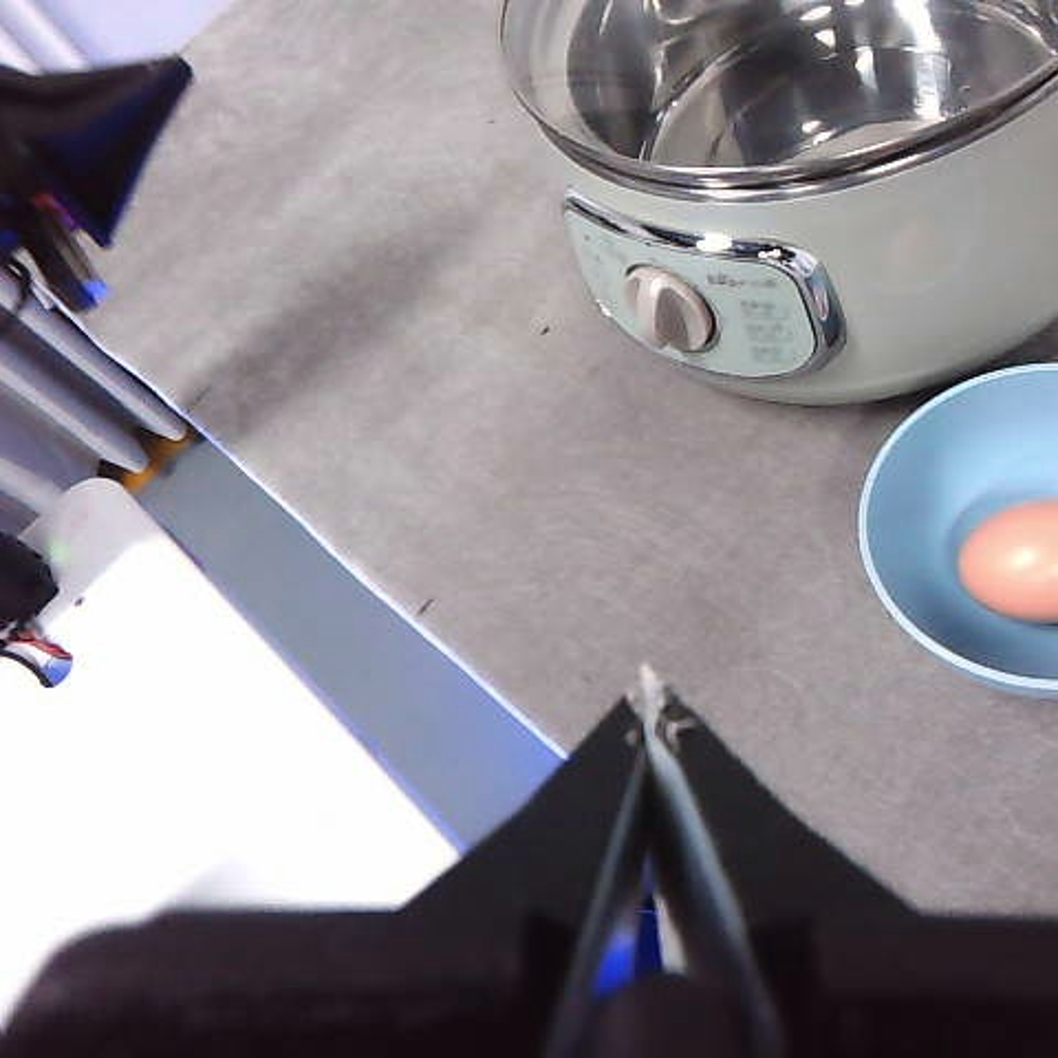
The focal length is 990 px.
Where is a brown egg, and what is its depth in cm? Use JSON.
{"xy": [1052, 558], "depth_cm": 33.8}
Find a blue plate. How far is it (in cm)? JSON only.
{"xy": [911, 574], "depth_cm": 35.9}
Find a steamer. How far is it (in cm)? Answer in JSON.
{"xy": [856, 221], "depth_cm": 32.2}
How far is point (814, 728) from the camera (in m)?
0.370
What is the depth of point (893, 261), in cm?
33.7
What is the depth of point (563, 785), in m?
0.101
